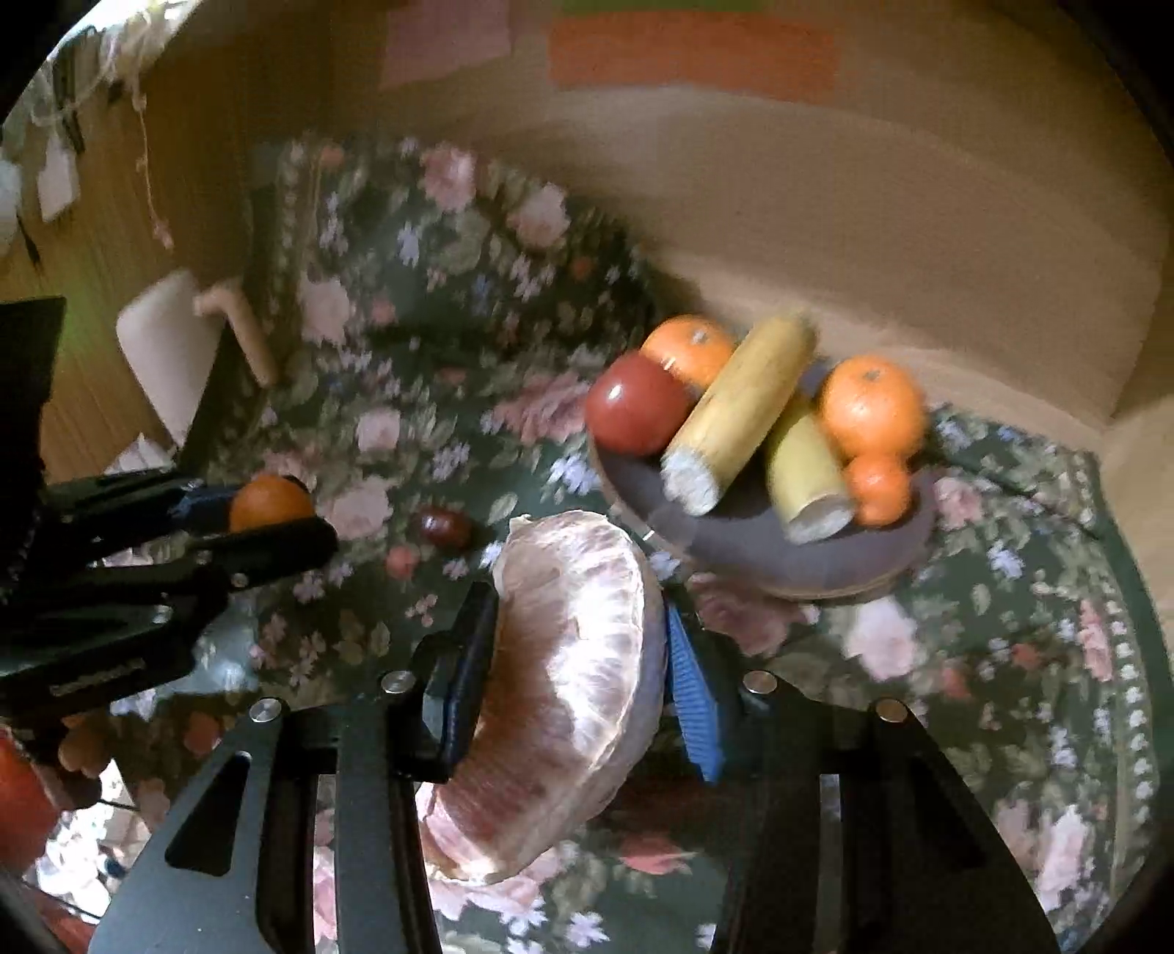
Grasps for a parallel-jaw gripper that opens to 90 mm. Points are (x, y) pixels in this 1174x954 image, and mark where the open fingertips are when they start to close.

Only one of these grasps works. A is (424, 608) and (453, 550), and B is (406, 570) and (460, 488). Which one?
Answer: B

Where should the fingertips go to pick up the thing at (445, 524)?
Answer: [[437, 485], [455, 582]]

